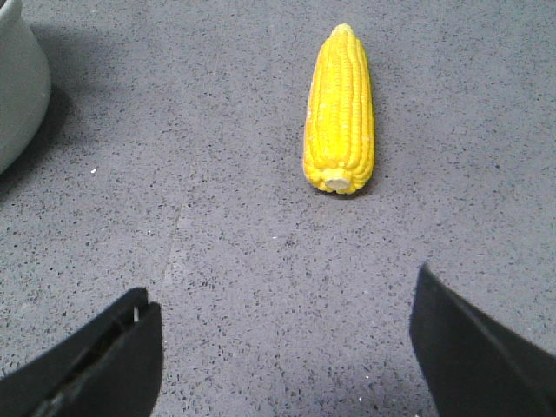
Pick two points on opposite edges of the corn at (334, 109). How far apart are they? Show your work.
Actual size ≈ 5.0 cm
Opposite edges: (307, 109), (373, 109)
Size in the image = 373 - 307 = 66 px
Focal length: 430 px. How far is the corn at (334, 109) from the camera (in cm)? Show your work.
Distance = focal length * actual size / size in the image = 430 * 5.0 / 66 = 32.6 cm
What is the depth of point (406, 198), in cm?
31.7
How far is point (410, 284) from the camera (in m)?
0.278
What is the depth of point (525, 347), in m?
0.079
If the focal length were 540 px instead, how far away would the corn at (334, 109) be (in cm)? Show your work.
Distance = focal length * actual size / size in the image = 540 * 5.0 / 66 = 40.9 cm
